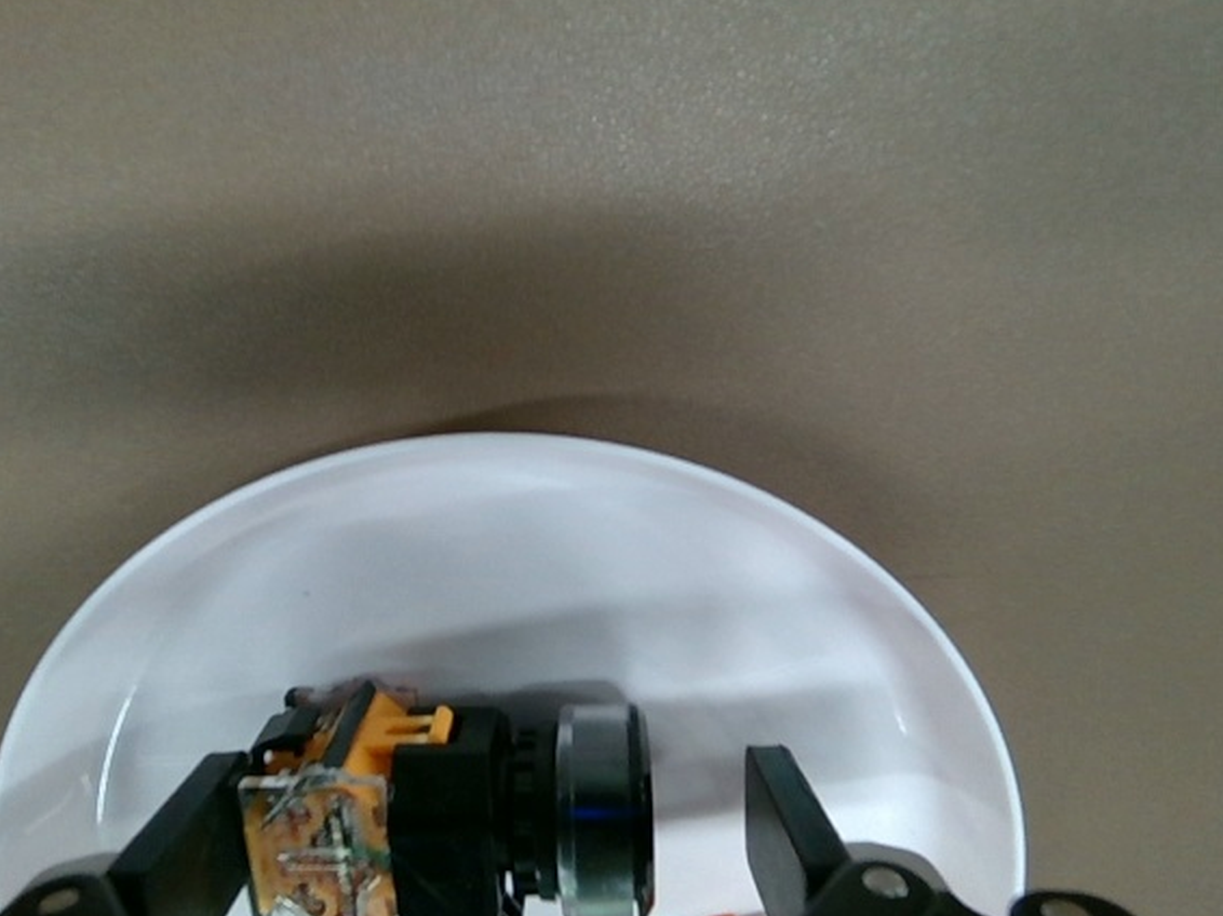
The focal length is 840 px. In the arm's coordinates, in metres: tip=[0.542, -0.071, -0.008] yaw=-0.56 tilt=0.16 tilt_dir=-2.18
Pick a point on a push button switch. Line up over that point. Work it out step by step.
Push button switch: at (444, 847)
Spot straight below the gripper: (498, 763)
Gap right in the image ≈ -0.007 m
Gap up in the image ≈ 0.006 m, ignoring height (the point only appears below the landing spot because of the viewpoint)
Image right, in the arm's axes = (cos(yaw), sin(yaw)) = (cos(-0.56), sin(-0.56)) = (0.847, -0.531)
Image up, in the arm's axes = (-sin(yaw), cos(yaw)) = (0.531, 0.847)
Move = gap right * image right + gap up * image up = -0.007 * (0.847, -0.531) + 0.006 * (0.531, 0.847) = (-0.003, 0.009) m
New position = tip + move = (0.542, -0.071) + (-0.003, 0.009) = (0.539, -0.062) m
Length of the move = sqrt((-0.003)^2 + 0.009^2) = 0.009 m
Lined up before the move (within 0.02 m)? 0.009 < 0.02, so yes
